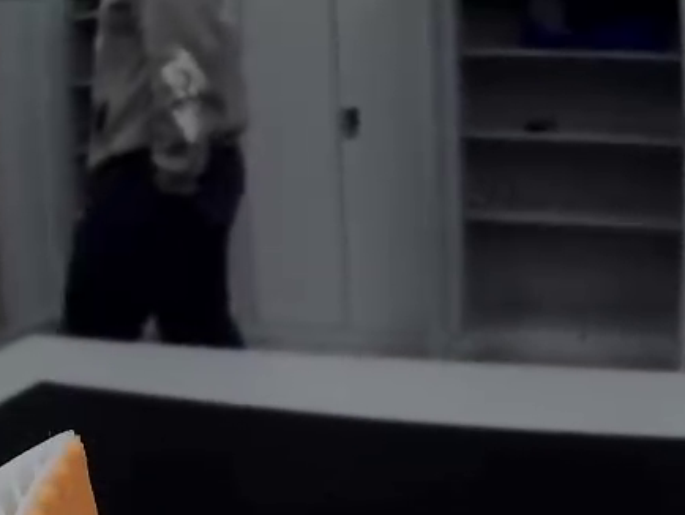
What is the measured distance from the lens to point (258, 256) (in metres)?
4.08

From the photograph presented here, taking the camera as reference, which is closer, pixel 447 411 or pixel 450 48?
pixel 447 411

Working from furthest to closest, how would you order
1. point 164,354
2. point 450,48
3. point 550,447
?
1. point 450,48
2. point 164,354
3. point 550,447

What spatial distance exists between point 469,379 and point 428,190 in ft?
8.45

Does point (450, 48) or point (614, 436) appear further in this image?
point (450, 48)

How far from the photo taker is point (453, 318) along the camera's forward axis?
3688mm

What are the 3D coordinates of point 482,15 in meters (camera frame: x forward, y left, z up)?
(3.805, -0.622, 1.116)

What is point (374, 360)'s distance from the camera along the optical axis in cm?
122.6

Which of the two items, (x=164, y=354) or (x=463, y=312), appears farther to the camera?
(x=463, y=312)

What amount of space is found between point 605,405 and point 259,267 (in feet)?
10.40

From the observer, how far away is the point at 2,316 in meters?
4.61

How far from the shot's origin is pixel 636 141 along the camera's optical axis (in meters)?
3.61

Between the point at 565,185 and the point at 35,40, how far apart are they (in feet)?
8.93

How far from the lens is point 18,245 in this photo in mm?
4132

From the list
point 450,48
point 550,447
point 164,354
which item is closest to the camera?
point 550,447

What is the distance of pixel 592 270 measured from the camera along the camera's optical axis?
389.1 centimetres

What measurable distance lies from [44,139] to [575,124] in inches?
102.57

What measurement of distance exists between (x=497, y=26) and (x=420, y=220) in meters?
0.97

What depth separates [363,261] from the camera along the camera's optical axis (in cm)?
389.2

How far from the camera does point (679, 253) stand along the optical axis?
3.68 m

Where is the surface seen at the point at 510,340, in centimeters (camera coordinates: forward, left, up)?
(377.1, -73.4, -36.0)

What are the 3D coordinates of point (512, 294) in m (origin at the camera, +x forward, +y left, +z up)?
(4.052, -0.793, -0.171)

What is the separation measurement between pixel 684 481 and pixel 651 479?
0.03m
